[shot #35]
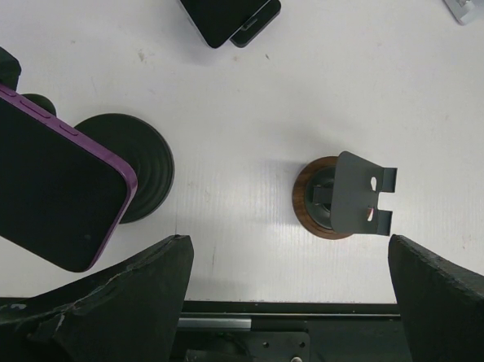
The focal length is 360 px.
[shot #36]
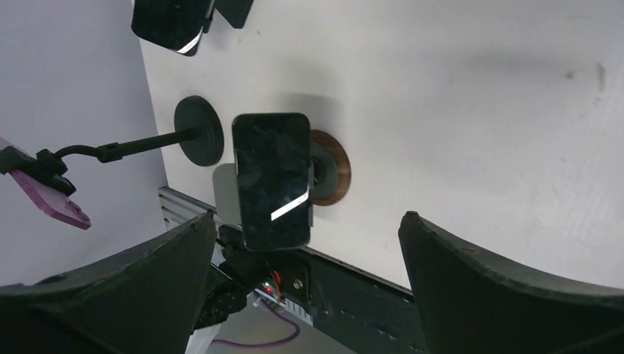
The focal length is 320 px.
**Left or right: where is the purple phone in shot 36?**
left

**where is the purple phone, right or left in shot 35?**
left

